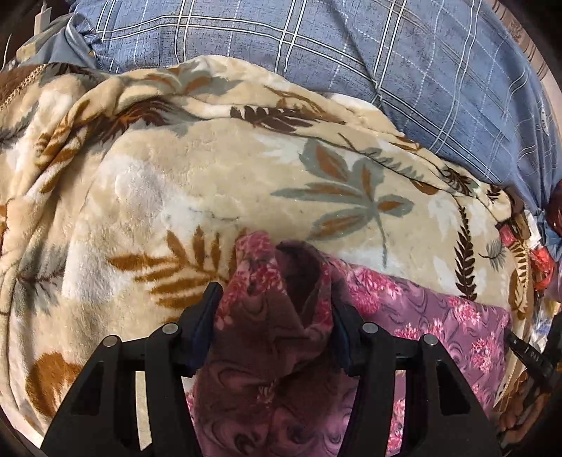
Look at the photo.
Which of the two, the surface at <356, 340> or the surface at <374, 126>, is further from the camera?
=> surface at <374, 126>
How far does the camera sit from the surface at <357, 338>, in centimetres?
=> 7.1
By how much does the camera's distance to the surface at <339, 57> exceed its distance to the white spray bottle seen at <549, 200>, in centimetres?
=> not in view
